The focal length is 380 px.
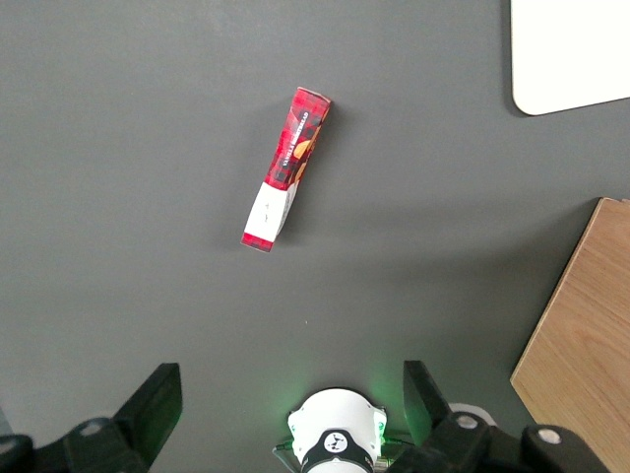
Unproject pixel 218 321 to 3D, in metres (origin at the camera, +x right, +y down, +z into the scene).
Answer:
(-0.176, 0.141, 0.672)

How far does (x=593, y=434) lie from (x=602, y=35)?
512 mm

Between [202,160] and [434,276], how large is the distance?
41.1cm

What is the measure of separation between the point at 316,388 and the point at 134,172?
490 mm

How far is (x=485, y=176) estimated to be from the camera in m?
0.567

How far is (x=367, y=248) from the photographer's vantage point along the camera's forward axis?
61.5 centimetres

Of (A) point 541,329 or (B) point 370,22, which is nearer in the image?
(B) point 370,22

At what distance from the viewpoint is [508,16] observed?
494mm

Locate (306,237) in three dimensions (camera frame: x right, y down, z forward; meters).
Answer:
(-0.018, -0.006, 0.612)

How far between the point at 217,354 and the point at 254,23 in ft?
1.774

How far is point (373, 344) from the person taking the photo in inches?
26.66

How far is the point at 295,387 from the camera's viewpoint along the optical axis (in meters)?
0.716

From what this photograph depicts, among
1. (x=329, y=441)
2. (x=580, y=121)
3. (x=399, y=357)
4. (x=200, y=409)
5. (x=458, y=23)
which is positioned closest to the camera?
(x=458, y=23)

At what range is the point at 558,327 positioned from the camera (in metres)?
0.590

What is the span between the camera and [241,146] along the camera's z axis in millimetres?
565

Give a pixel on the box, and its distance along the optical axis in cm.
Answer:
[285, 170], 48.6 cm

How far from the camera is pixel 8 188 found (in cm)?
60.0

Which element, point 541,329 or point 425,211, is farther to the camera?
point 541,329
